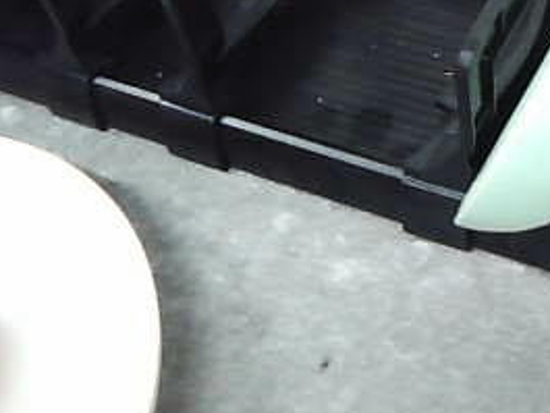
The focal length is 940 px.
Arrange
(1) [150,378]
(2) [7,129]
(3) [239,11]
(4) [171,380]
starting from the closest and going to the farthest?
1. (1) [150,378]
2. (4) [171,380]
3. (3) [239,11]
4. (2) [7,129]

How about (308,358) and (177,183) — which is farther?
(177,183)

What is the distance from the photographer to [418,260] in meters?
0.290

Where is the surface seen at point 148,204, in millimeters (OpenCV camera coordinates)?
(-43, 0, 334)

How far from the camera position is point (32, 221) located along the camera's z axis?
337mm

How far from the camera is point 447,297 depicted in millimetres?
279

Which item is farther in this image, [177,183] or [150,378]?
[177,183]

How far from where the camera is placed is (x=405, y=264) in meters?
0.290

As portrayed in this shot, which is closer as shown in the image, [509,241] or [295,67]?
[509,241]

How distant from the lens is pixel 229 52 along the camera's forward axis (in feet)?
1.031

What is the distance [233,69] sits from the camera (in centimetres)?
32.3

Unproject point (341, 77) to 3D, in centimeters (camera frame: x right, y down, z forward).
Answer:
(2.4, -4.5, 33.7)

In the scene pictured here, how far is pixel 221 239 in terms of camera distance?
1.037ft

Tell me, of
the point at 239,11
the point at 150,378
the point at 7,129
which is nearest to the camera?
the point at 150,378

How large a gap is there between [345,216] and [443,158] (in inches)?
1.59

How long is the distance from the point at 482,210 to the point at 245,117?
12.9 centimetres

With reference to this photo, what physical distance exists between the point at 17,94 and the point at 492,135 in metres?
0.193

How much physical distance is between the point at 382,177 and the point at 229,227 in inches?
2.32

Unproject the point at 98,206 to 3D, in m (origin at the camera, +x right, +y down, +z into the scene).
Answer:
(-0.055, 0.001, 0.308)

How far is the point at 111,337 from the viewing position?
0.997 ft

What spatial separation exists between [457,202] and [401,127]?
0.051 meters

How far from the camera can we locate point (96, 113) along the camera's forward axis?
35.5 cm
